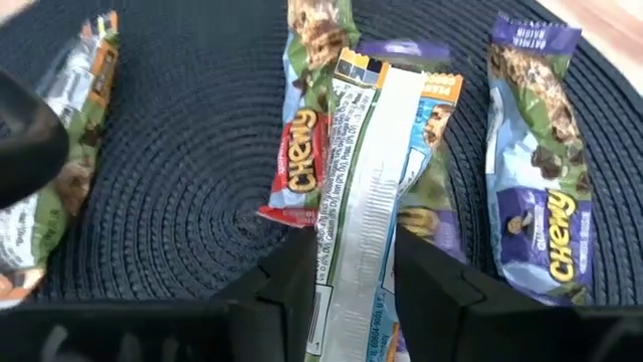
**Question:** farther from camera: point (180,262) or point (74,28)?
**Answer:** point (74,28)

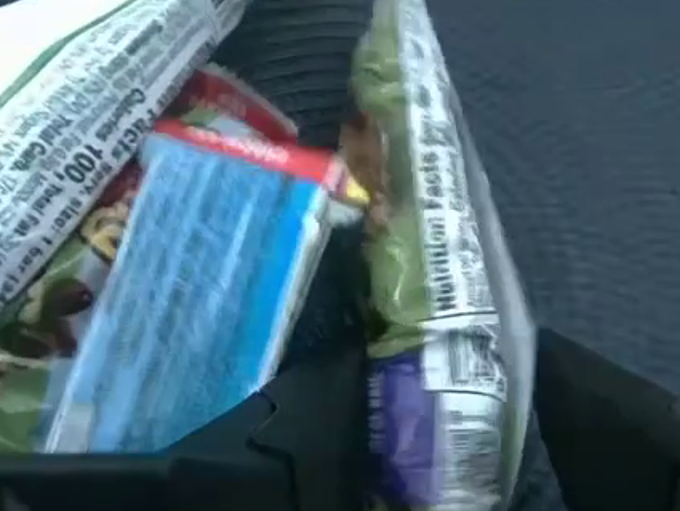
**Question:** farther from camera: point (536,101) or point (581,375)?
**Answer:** point (536,101)

